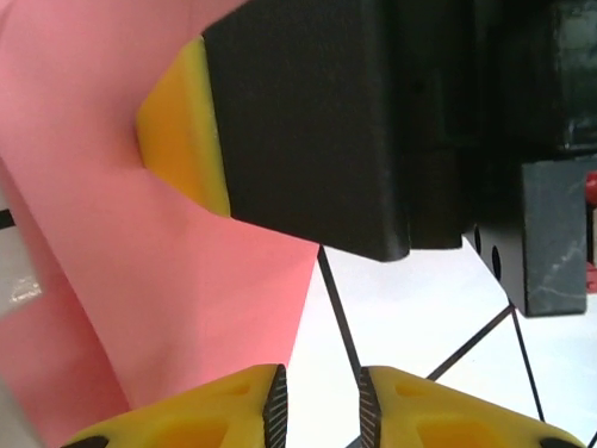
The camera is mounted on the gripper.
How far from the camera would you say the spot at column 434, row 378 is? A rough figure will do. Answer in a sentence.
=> Measured from the camera, the spot at column 434, row 378 is 0.18 m away.
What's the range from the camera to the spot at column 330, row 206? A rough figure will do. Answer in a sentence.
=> The camera sees the spot at column 330, row 206 at a depth of 0.09 m.
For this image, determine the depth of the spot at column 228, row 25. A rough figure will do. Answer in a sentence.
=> The distance from the camera to the spot at column 228, row 25 is 0.09 m.
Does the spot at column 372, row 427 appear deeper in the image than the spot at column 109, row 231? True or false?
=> False.
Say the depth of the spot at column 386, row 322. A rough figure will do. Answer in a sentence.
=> The camera is separated from the spot at column 386, row 322 by 0.17 m.
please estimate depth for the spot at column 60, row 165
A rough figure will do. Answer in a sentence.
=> The range from the camera to the spot at column 60, row 165 is 0.11 m.
